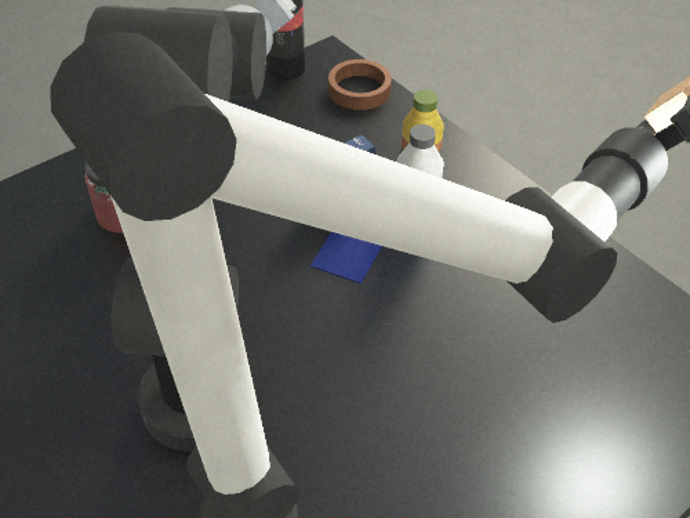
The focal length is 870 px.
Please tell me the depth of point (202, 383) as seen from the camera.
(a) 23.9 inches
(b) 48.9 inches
(a) 23.9 inches
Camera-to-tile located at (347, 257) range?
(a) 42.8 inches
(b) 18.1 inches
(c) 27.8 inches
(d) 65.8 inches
(a) 42.8 inches
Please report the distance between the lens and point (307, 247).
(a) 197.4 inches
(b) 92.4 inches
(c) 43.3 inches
(c) 43.3 inches
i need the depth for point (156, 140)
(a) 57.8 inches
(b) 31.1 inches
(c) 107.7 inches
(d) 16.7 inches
(d) 16.7 inches
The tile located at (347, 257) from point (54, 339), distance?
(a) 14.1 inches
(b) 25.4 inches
(a) 14.1 inches
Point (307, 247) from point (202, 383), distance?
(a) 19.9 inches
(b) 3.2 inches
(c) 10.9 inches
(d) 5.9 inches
(a) 19.9 inches
